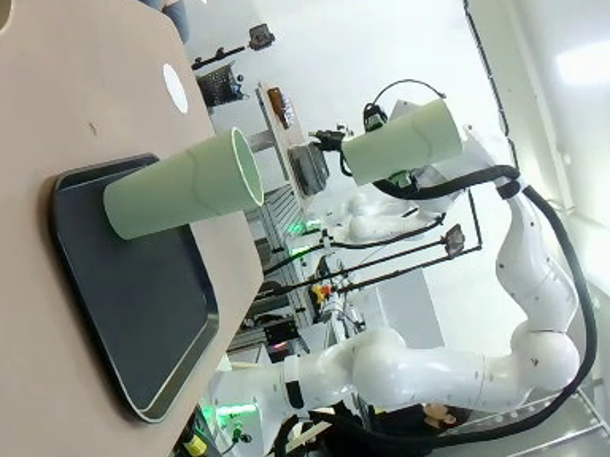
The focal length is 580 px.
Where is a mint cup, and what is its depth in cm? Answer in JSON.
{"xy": [208, 181], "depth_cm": 54.7}
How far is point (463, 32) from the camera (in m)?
3.179
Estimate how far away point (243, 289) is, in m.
1.084
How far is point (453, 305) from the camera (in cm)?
343.6
